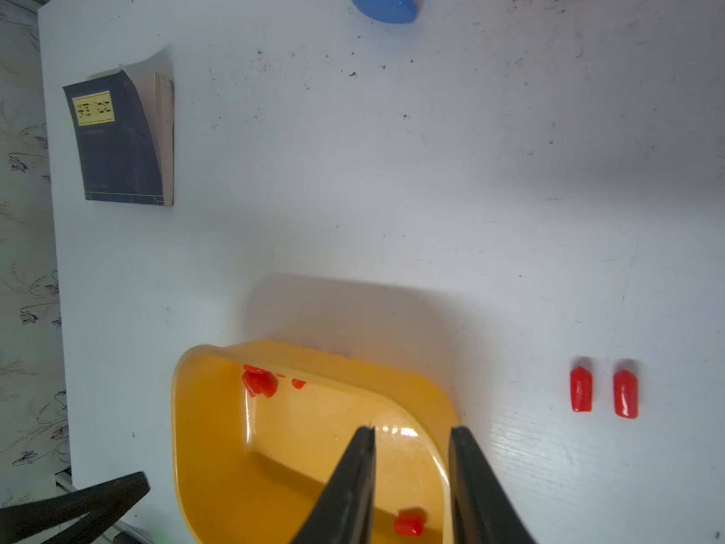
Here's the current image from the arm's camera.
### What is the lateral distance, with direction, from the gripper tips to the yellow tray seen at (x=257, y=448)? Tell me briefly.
Looks like 5.9 inches left.

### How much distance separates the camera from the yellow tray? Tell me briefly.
Around 12.0 inches.

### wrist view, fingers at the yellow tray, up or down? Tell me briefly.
The gripper should go down.

